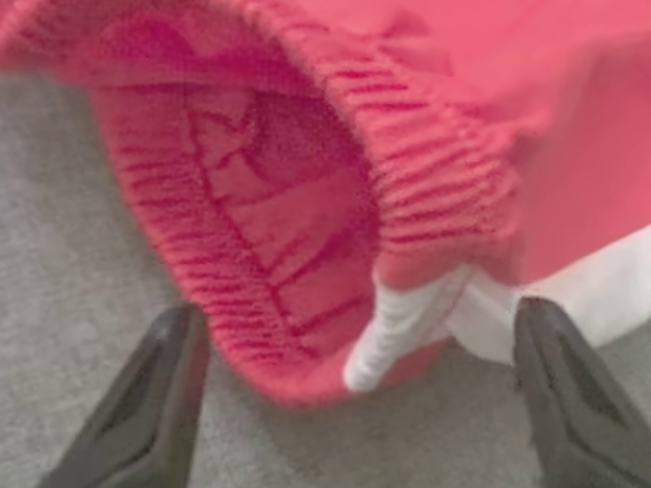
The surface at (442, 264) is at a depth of 9.9 cm.
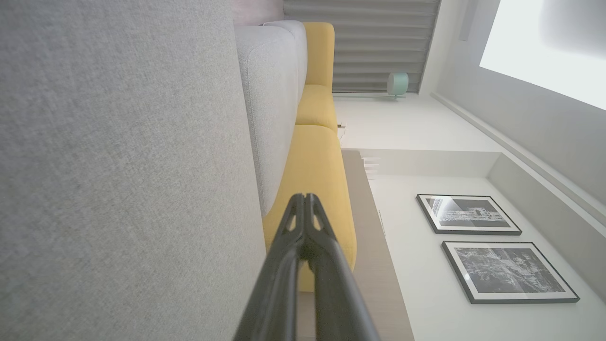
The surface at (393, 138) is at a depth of 225.4 cm.
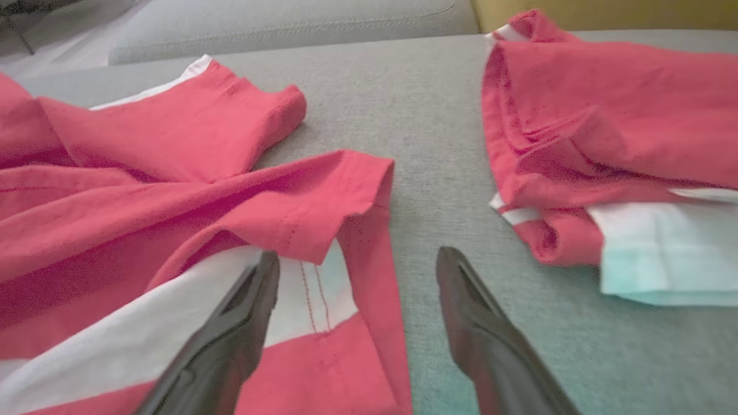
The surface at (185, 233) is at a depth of 15.5 cm.
